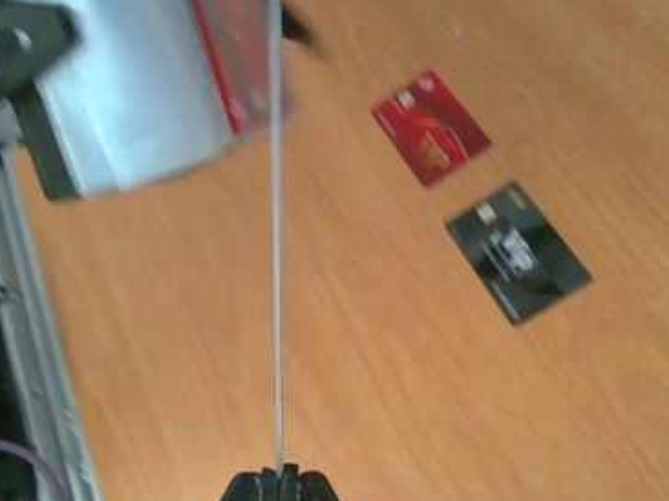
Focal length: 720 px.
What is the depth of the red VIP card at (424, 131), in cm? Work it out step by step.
Physical span ≈ 5.3 cm
Edges: (398, 151), (461, 106)
Span in pixels = √((461 − 398)² + (151 − 106)²) = 77 px
Distance from the camera = focal length × physical span ÷ span in pixels = 720 × 5.3 ÷ 77 = 49.6 cm
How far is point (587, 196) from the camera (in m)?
0.43
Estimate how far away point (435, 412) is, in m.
0.42
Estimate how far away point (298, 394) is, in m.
0.47
